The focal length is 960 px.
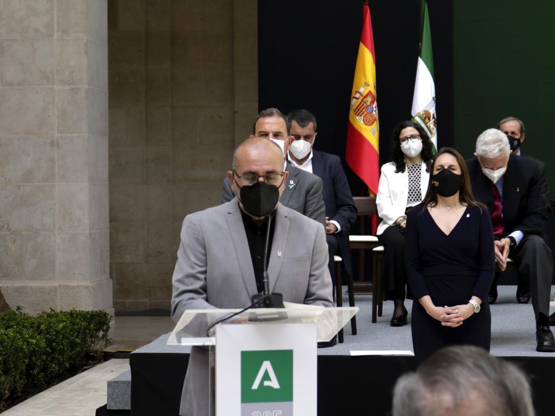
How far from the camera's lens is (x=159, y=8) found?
37.2ft

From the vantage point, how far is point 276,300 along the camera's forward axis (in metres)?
2.56

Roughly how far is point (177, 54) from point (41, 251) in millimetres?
3900

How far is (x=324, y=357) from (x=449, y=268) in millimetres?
939

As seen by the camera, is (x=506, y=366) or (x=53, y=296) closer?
(x=506, y=366)

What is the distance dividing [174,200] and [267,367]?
8.79m

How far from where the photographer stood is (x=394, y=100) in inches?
355

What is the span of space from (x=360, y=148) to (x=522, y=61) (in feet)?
6.25

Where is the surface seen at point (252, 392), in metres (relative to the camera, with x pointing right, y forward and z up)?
(-0.07, 2.69, -0.52)

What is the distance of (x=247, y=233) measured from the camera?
3126mm

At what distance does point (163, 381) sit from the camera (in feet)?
17.3

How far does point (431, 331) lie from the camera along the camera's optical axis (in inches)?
187

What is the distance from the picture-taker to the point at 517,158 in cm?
618

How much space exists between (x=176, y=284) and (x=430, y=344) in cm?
201

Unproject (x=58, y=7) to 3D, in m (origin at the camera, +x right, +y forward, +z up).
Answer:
(-1.88, 8.22, 1.72)

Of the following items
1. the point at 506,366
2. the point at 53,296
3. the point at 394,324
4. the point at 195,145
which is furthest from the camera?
the point at 195,145

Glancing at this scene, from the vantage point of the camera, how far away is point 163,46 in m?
11.3

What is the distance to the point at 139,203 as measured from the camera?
11.5 m

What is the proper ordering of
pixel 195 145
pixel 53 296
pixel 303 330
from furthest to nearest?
pixel 195 145, pixel 53 296, pixel 303 330

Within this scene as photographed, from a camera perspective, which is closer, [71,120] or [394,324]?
[394,324]

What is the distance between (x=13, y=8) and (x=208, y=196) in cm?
378

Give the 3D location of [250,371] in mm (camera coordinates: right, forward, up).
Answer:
(-77, 2690, -460)

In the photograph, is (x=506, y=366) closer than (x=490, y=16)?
Yes
